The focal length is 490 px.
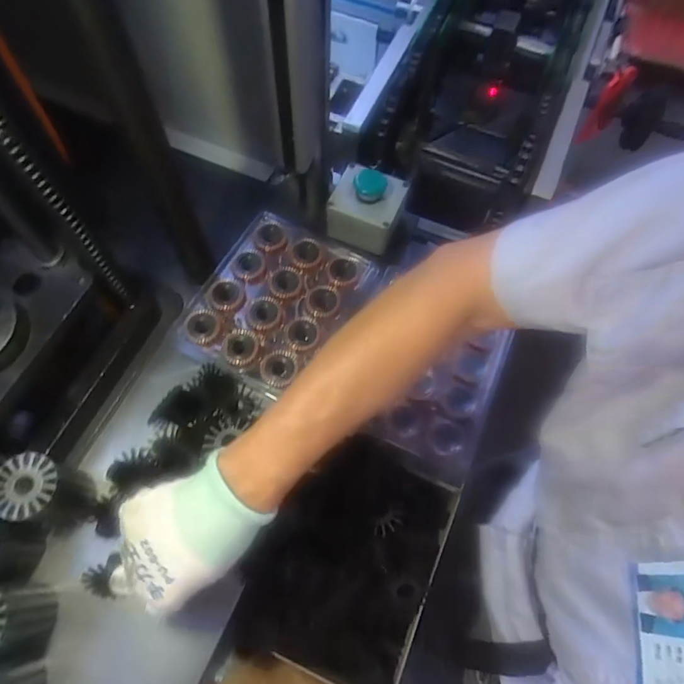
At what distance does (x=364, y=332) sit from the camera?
337 millimetres

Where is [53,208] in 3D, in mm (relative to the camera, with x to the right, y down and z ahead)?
(-227, -105, 383)

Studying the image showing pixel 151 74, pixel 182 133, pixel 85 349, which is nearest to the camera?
pixel 85 349

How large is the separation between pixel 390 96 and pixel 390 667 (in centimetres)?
67.4

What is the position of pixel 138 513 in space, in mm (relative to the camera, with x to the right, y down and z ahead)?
(-149, 125, 355)

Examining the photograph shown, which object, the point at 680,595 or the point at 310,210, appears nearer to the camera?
the point at 680,595

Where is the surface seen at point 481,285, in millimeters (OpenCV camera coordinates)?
(91, -37, 319)

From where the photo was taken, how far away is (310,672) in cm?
45.3

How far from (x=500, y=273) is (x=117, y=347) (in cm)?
39.8

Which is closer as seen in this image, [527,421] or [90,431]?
[90,431]

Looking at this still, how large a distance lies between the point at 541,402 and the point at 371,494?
383mm

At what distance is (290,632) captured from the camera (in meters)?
0.448

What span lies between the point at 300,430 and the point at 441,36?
27.30 inches

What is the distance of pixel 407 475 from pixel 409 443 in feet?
0.111

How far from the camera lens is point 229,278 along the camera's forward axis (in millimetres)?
538

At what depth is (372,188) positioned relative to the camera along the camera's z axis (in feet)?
1.818

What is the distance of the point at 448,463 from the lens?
1.702 feet

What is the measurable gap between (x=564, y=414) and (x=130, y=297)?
17.08 inches

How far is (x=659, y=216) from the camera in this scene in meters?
0.252

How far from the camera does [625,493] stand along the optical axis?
0.293 m

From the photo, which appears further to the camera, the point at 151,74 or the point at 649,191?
the point at 151,74

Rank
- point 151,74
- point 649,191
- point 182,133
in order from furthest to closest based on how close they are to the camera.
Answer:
point 182,133
point 151,74
point 649,191

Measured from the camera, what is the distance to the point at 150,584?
0.344 meters
